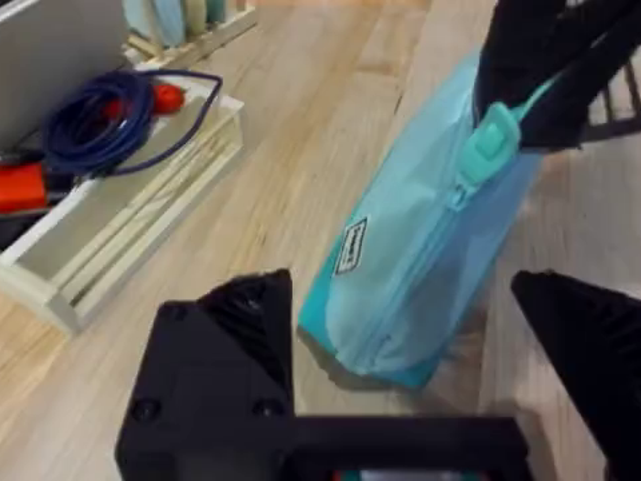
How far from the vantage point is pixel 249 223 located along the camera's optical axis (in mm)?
327

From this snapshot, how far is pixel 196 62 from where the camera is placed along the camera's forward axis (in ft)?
1.418

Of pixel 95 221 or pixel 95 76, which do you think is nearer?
pixel 95 221

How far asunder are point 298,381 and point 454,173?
5.49 inches

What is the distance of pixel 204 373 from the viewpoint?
0.366 feet

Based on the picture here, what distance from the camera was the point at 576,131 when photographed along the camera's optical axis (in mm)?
160

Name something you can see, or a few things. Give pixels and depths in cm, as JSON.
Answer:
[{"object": "wooden tray", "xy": [98, 201], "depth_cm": 29.1}]

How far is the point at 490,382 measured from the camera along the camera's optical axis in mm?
270

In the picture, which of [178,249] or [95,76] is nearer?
[178,249]

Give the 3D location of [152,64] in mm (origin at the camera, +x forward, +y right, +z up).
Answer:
(404, -141, 148)

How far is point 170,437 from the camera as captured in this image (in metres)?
0.096

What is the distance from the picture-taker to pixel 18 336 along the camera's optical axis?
27.1 cm

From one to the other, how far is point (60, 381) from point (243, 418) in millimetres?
205

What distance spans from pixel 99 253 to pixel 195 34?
231 mm

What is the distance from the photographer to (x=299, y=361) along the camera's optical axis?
0.271m

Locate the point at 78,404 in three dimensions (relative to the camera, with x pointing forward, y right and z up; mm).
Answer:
(250, -128, -87)

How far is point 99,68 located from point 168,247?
0.454ft
